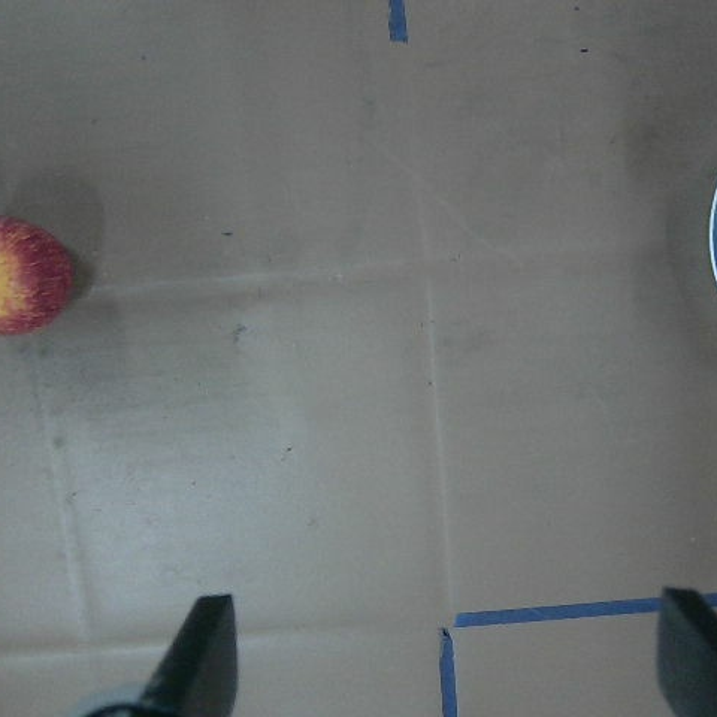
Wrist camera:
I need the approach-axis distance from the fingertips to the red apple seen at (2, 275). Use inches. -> Estimated 8.7 in.
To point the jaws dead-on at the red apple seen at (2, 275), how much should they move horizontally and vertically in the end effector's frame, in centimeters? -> The gripper should go 22.1 cm left and 7.8 cm up.
